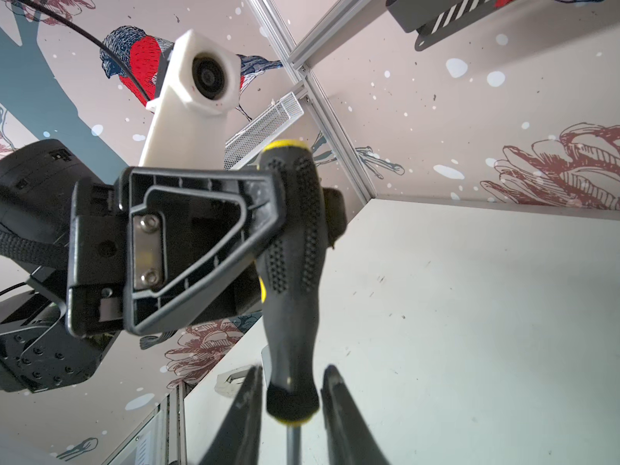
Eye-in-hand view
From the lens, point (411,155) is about 25 inches away.
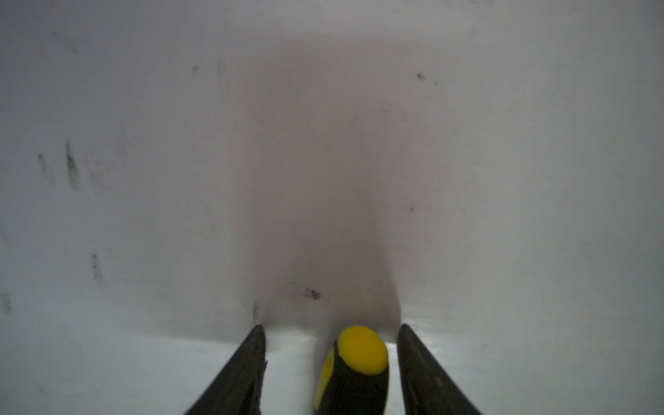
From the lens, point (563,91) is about 3 inches away.
